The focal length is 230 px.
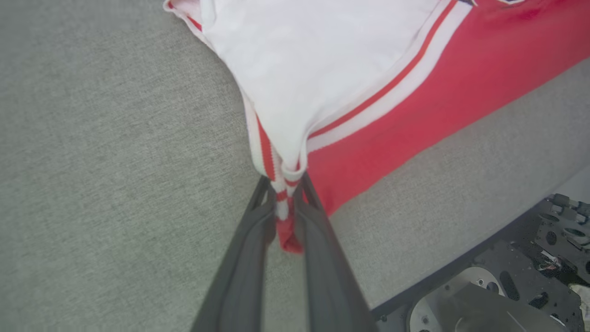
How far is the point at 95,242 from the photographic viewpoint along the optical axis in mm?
132

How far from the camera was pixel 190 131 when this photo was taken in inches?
5.70

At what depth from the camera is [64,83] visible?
142 millimetres

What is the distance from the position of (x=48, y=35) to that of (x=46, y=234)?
0.137m

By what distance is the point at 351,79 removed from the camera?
0.447ft

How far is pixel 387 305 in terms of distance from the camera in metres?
0.158

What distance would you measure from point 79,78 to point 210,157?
0.104 metres

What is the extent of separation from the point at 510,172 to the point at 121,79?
30.2 centimetres

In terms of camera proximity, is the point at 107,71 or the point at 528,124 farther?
the point at 528,124

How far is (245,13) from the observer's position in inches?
5.53

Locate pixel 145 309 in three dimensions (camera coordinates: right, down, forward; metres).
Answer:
(-0.092, 0.093, 0.133)

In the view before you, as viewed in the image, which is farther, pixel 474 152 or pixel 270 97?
pixel 474 152

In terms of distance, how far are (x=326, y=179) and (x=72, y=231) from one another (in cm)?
16.0

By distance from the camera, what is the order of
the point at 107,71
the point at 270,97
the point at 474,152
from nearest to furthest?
the point at 270,97 → the point at 107,71 → the point at 474,152

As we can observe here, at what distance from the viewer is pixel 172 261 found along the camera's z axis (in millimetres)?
137

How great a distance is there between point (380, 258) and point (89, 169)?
0.659 feet

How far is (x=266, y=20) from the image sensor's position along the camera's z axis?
0.140m

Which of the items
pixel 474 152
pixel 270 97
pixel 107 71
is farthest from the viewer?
pixel 474 152

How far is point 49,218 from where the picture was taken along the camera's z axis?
5.15 inches

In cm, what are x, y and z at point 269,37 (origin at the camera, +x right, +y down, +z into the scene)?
(-1.5, -7.4, 13.6)

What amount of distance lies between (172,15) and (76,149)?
0.359 feet

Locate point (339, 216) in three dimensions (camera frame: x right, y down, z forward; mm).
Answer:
(30, 39, 152)

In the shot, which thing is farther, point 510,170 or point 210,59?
point 510,170
